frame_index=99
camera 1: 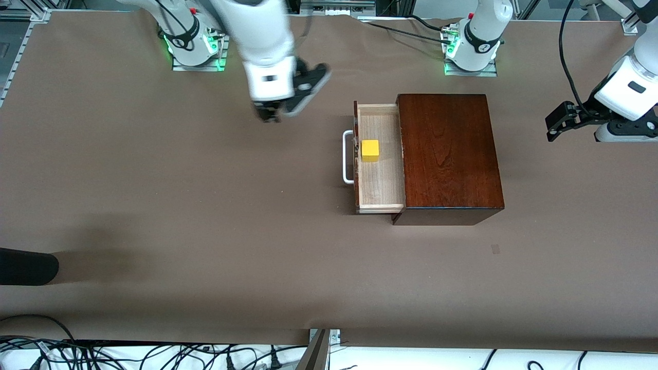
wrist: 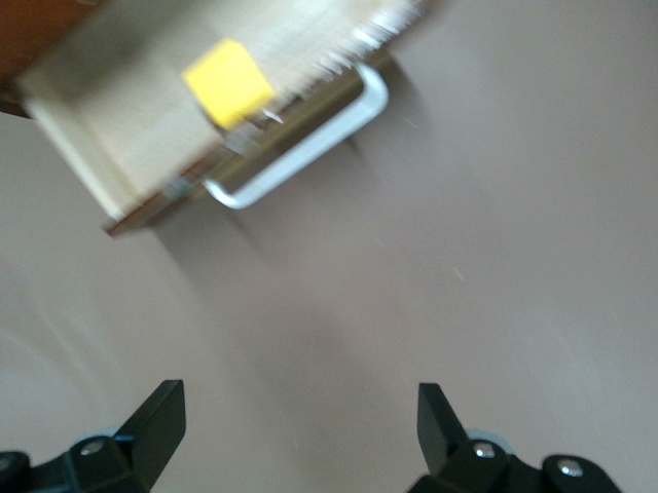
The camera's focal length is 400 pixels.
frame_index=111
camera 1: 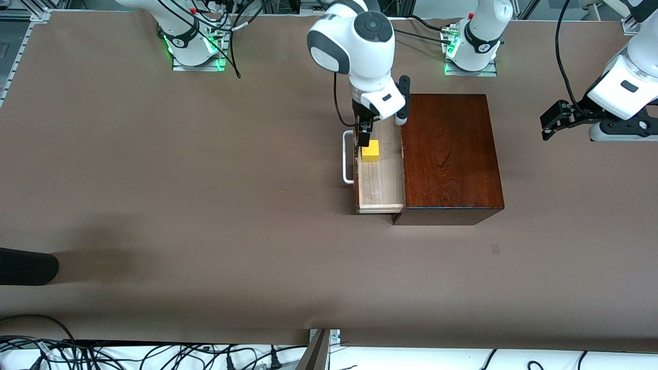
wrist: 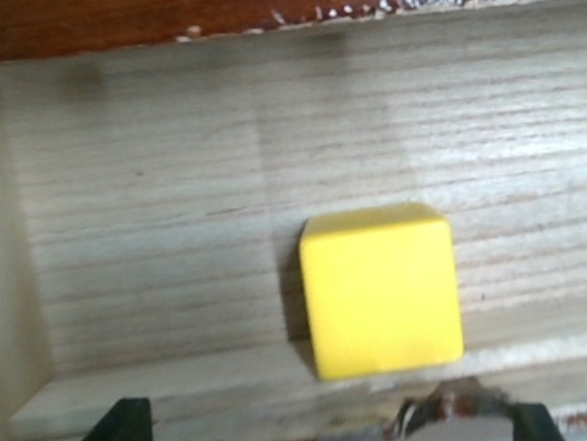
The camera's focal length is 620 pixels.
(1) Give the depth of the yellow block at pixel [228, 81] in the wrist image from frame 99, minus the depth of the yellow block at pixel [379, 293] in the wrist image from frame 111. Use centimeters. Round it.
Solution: 11 cm
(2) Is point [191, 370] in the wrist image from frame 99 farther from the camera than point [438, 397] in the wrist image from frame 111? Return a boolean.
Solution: true
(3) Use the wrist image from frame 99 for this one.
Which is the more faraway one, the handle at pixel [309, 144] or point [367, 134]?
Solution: point [367, 134]
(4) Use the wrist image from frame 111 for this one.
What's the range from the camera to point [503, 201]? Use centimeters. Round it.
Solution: 24 cm
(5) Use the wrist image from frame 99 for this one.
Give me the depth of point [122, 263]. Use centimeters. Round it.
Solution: 51 cm
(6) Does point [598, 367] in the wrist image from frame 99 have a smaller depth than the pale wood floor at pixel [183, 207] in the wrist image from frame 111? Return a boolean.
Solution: false
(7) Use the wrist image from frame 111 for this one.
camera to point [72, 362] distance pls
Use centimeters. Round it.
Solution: 26 cm
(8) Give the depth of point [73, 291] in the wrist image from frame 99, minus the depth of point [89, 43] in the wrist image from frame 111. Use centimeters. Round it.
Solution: 36 cm
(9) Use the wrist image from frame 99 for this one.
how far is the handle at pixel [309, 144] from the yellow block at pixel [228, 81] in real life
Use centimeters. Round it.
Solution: 8 cm
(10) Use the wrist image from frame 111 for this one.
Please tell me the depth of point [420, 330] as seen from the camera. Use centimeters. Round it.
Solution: 21 cm
